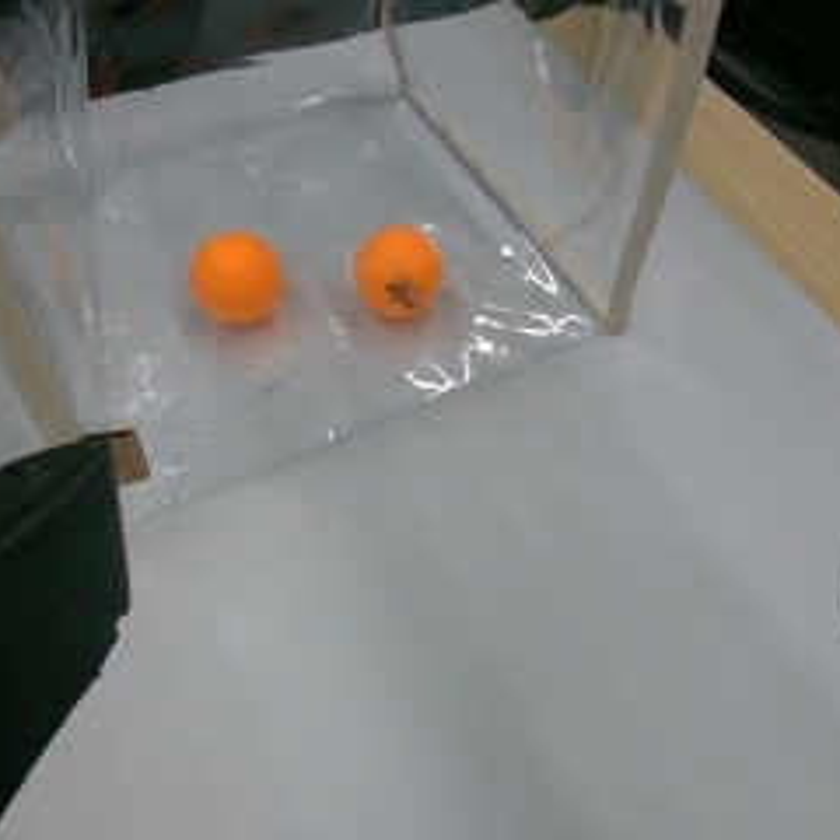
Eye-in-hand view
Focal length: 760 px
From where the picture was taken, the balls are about thirty-two centimetres away.
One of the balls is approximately four centimetres in width.
